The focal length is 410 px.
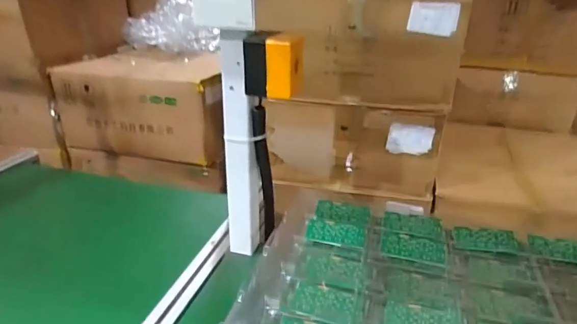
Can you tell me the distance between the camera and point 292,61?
0.539 m

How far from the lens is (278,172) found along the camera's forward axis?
1.203m

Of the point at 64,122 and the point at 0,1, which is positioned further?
the point at 64,122

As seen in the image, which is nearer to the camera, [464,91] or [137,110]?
[137,110]

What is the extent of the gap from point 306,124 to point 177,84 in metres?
0.380

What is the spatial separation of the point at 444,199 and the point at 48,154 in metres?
1.225

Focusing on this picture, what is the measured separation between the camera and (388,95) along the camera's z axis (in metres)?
1.047

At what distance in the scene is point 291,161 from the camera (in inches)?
47.00

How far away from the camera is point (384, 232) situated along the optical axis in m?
0.658

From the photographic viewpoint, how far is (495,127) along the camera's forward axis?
1.601m

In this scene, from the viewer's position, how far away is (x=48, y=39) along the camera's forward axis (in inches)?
49.28

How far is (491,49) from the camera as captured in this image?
1.448 meters

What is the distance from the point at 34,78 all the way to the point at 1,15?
0.184 meters

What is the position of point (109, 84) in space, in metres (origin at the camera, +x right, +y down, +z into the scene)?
(-0.530, -0.230, 1.222)

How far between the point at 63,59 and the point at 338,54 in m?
0.861

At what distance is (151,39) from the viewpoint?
5.261 ft

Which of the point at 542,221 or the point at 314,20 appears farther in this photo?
the point at 542,221

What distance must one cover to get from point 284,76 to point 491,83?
1.262 m

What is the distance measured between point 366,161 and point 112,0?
1129 mm

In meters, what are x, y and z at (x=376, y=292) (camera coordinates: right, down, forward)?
(0.117, 0.173, 0.545)

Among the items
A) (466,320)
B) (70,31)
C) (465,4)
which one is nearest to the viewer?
(466,320)

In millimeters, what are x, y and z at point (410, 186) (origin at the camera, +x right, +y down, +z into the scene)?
(337, 67, 1137)

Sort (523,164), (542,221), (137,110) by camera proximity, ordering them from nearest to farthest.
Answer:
(542,221), (137,110), (523,164)
